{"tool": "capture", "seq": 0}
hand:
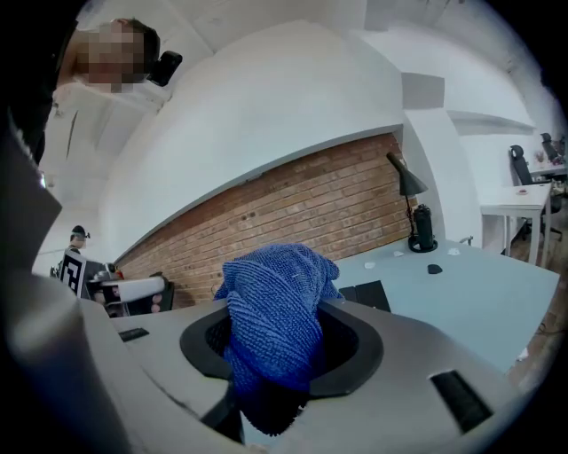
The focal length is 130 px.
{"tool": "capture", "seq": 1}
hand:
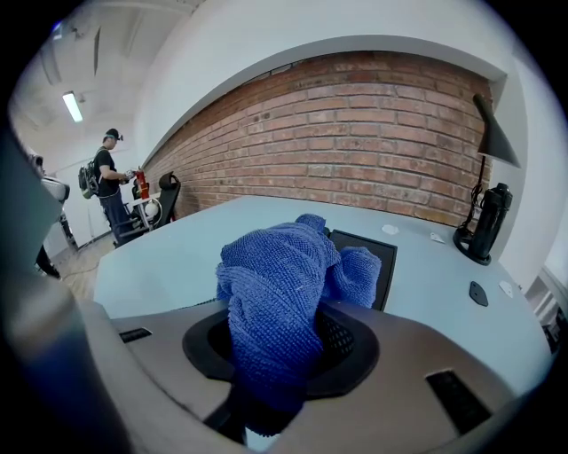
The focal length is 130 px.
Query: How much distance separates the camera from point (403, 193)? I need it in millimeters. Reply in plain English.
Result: The camera's distance to point (403, 193) comes out to 421 millimeters.
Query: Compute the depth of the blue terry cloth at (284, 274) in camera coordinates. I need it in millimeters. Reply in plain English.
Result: The camera's distance to the blue terry cloth at (284, 274) comes out to 71 millimeters.
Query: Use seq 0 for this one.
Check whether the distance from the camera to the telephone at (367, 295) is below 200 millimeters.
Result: no
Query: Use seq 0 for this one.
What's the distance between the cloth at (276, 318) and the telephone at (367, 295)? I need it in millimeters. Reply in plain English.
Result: The vector from the cloth at (276, 318) to the telephone at (367, 295) has a length of 333 millimeters.
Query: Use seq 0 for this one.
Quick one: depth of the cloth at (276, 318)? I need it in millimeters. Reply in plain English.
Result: The camera is separated from the cloth at (276, 318) by 66 millimeters.
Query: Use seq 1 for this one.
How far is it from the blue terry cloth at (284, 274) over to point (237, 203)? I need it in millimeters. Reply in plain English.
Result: The distance of the blue terry cloth at (284, 274) from point (237, 203) is about 657 millimeters.
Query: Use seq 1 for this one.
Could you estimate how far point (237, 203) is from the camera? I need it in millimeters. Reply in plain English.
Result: Point (237, 203) sits 665 millimeters from the camera.
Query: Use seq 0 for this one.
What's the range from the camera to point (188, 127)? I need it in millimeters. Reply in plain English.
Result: By my estimate, point (188, 127) is 798 millimeters from the camera.
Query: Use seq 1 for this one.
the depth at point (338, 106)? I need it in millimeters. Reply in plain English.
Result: Point (338, 106) lies at roughly 413 millimeters from the camera.
